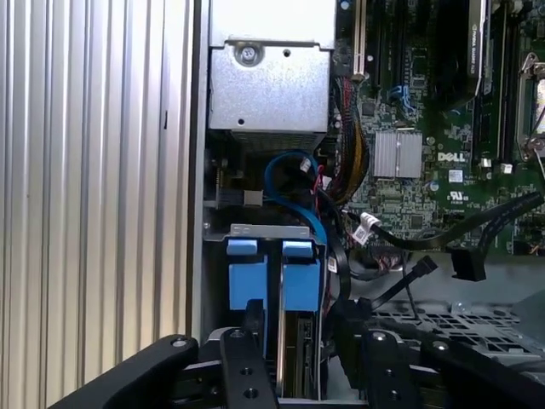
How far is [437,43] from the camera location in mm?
300

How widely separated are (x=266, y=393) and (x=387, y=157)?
27.1 centimetres

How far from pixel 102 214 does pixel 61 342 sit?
141 millimetres

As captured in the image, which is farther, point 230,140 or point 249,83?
point 230,140

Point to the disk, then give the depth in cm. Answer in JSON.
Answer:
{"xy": [301, 286], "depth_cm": 18.8}

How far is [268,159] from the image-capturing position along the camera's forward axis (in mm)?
266

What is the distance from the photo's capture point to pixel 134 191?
0.344 m

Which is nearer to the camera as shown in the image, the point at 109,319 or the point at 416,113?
the point at 416,113

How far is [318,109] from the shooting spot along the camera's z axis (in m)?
0.176

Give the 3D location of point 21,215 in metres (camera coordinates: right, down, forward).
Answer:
(-0.260, 0.007, 0.345)

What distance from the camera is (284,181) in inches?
10.51

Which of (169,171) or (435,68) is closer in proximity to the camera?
(435,68)

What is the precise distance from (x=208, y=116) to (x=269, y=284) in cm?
9.9

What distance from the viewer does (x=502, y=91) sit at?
1.012 feet

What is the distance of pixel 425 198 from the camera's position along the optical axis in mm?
321

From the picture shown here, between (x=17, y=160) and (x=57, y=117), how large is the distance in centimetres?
6.2

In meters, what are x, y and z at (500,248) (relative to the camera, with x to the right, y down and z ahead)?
(0.221, 0.039, 0.324)

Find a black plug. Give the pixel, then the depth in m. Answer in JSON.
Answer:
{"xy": [466, 265], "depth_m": 0.144}

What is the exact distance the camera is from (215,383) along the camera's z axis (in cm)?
10.4
